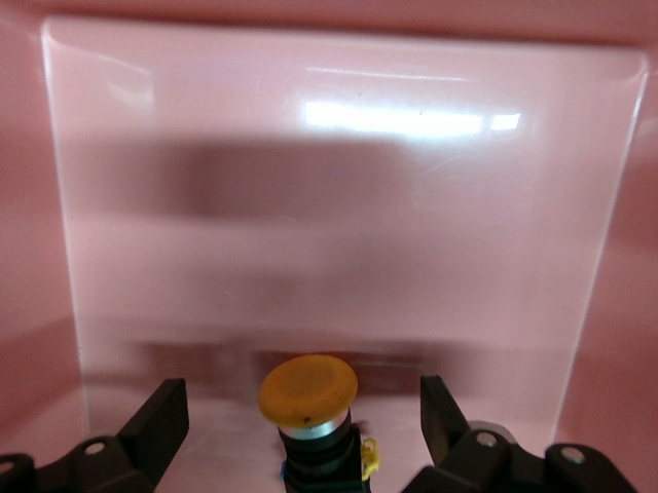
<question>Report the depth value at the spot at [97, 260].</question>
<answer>In this image, the depth of the spot at [97, 260] is roughly 0.164 m.</answer>
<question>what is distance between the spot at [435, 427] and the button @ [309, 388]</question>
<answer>The segment joining the spot at [435, 427] and the button @ [309, 388] has a length of 0.052 m.</answer>
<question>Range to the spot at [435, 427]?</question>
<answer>The spot at [435, 427] appears at a camera distance of 0.131 m.</answer>
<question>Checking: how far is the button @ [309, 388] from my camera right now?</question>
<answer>Looking through the camera, the button @ [309, 388] is about 0.160 m away.</answer>
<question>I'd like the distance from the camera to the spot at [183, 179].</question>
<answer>The distance between the lens and the spot at [183, 179] is 0.156 m.</answer>
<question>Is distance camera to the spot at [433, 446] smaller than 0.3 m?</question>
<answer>Yes.</answer>
